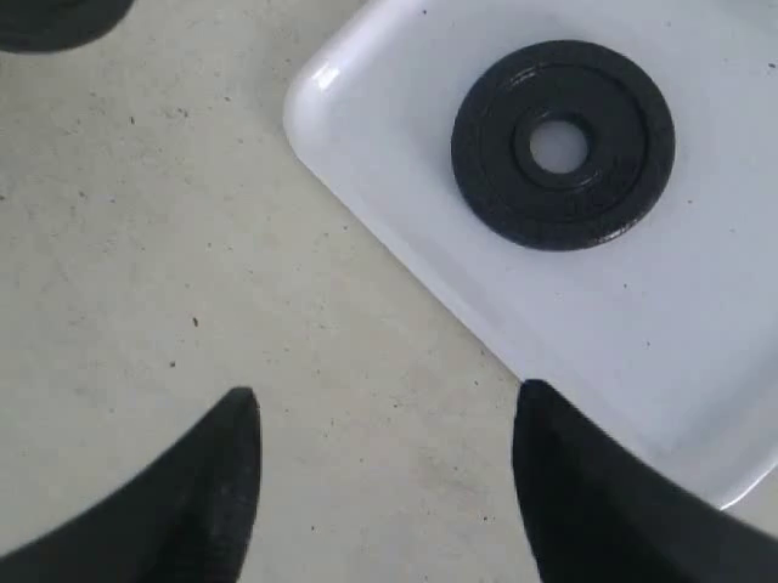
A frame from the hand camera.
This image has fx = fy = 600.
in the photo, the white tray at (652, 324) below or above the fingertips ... above
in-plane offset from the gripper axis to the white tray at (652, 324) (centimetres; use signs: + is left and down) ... (-11.5, 4.1)
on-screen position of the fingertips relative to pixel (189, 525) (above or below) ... above
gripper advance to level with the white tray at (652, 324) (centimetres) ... 13.3
